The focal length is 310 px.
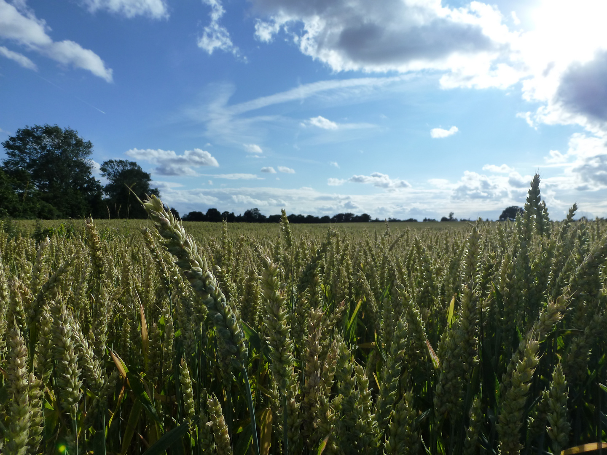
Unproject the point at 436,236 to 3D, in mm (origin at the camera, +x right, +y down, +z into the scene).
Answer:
(2506, 163, 5863)

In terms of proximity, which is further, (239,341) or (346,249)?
(346,249)

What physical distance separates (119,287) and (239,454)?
147cm

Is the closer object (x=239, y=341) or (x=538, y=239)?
(x=239, y=341)

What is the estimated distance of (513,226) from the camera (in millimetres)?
4148

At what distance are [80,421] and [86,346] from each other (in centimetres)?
44

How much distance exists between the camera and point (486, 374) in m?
1.59

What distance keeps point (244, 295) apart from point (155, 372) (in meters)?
0.58

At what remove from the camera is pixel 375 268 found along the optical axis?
2803 mm

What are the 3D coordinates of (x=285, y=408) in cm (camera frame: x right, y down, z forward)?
(-6, 55, 94)

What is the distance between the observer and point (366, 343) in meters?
2.30

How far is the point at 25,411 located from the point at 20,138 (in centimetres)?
7413

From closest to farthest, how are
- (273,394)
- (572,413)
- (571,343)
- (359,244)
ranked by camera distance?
1. (273,394)
2. (571,343)
3. (572,413)
4. (359,244)

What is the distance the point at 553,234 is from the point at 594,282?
1861 mm

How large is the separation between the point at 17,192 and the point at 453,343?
36900 mm

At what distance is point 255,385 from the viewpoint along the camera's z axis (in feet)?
5.55

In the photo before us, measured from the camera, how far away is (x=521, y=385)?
881 millimetres

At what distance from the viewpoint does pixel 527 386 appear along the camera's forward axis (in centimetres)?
86

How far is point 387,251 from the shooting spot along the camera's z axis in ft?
9.38

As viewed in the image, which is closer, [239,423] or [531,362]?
[531,362]

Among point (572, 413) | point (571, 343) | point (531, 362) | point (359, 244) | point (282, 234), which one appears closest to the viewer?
point (531, 362)

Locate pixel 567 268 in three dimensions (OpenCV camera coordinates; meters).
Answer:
(1.38, 0.22, 1.63)

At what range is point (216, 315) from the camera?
0.84 m
